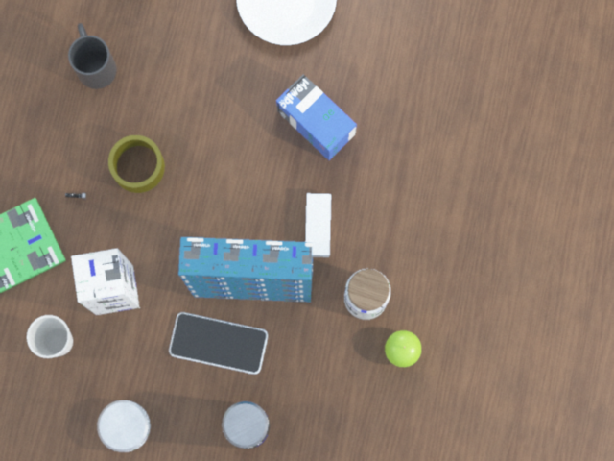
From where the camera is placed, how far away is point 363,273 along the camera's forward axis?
2.281 metres

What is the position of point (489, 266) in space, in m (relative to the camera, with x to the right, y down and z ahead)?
(0.314, 0.062, 2.403)

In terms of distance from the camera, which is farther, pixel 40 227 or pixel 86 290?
pixel 40 227

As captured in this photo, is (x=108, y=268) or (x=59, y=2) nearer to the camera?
(x=108, y=268)

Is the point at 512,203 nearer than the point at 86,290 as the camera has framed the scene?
No

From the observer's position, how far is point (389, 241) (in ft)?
7.910

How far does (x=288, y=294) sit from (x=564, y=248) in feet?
1.612

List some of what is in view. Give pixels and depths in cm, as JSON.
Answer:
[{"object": "jar", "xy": [366, 294], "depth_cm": 227.5}, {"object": "mug", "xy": [92, 60], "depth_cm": 246.3}]

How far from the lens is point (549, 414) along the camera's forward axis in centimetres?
236.0

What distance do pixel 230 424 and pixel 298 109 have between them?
0.544 metres

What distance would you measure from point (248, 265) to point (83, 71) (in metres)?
0.565

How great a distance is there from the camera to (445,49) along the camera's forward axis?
246.8 cm

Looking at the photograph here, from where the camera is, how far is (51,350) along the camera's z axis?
237.8 cm

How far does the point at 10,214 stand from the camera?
2412 mm

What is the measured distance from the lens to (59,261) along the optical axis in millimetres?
2398

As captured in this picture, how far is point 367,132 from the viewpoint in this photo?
8.017ft

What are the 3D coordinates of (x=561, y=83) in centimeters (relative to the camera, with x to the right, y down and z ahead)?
(44.7, -25.9, 245.7)

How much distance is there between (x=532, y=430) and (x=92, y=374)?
750 millimetres
